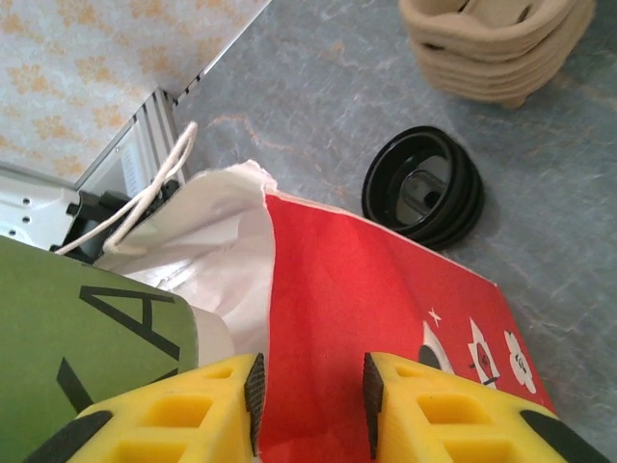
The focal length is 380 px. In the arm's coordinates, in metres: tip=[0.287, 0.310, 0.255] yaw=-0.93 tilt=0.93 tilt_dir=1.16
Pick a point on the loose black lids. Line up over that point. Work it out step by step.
Loose black lids: pixel (424, 188)
Spot straight below the gripper: (326, 369)
Error right in the image ≈ -0.020 m (measured parallel to the ground, though from here the point appears right of the landing spot)
Error up in the image ≈ 0.122 m
Image right, in the arm's axes = (cos(yaw), sin(yaw)) = (cos(-0.93), sin(-0.93)) = (0.598, -0.802)
Image up, in the arm's axes = (-sin(yaw), cos(yaw)) = (0.802, 0.598)
Move = error right × image right + error up × image up = -0.020 × (0.598, -0.802) + 0.122 × (0.802, 0.598) = (0.086, 0.089) m
New position = tip + move = (0.287, 0.310) + (0.086, 0.089) = (0.373, 0.399) m
Length of the move = √(0.086² + 0.089²) = 0.124 m
Lined up already (within 0.02 m)? 0.124 ≥ 0.02, so no
